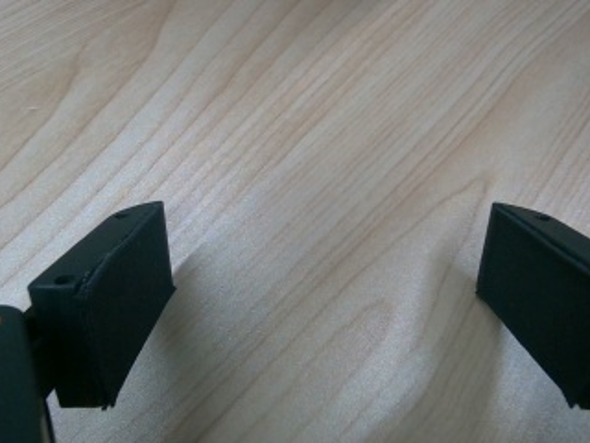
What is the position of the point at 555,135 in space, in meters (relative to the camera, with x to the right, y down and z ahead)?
(0.081, -0.027, 0.124)

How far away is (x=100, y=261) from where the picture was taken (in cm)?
6.4

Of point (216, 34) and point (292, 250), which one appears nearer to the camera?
point (292, 250)

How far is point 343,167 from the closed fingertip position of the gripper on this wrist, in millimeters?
25

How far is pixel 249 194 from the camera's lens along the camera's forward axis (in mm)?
114

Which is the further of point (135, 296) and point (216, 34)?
point (216, 34)

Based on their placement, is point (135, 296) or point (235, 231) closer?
point (135, 296)

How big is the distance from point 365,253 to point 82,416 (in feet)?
0.251

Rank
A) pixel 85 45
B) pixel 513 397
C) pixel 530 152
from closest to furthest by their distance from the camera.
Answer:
pixel 513 397, pixel 530 152, pixel 85 45

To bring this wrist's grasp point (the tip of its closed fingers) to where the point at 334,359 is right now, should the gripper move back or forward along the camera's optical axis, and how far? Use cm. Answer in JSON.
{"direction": "back", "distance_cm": 1.9}

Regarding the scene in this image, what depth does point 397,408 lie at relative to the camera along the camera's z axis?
3.53 inches

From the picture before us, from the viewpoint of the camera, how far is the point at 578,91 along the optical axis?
0.432ft

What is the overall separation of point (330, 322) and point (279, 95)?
75 millimetres

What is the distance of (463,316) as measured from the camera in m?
0.099

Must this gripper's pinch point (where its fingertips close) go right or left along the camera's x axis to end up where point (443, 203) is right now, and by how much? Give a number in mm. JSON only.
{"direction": "right", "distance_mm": 33}

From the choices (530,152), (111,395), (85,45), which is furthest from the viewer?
(85,45)

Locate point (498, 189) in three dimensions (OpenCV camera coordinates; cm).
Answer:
(5.9, -0.9, 11.5)

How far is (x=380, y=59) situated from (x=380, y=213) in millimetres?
60

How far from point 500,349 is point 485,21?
0.388ft

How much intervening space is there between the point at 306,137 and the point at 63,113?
0.079 m

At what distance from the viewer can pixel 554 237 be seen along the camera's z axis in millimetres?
72

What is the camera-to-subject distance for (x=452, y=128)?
12.5 cm

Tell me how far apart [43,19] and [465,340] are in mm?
178

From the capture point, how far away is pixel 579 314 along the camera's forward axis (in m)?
0.064

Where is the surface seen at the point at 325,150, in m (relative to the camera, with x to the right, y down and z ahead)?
(0.009, -0.021, 0.121)

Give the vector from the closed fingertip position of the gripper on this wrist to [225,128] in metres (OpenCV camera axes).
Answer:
(-0.031, -0.036, 0.011)

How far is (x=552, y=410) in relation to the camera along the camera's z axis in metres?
0.089
